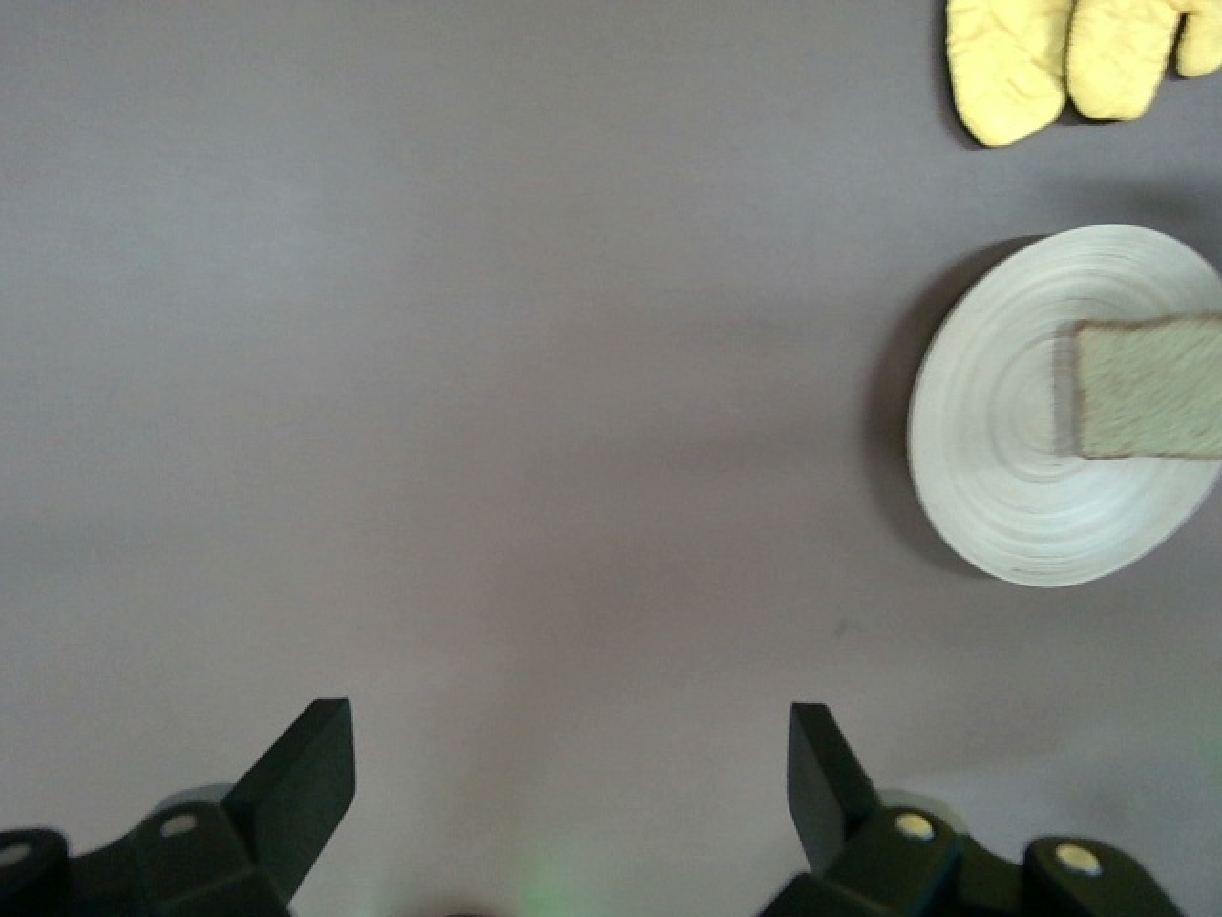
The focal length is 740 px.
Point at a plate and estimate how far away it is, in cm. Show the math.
Location: (1037, 514)
Edge pixels: (1065, 232), (1065, 585)
Size in the image = 585 - 232 = 353 px
Actual size: about 29.9 cm
Distance = focal length * actual size / size in the image = 740 * 29.9 / 353 = 62.7 cm
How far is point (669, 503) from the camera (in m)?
0.61
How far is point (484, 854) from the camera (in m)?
0.67
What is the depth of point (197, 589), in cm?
56.8
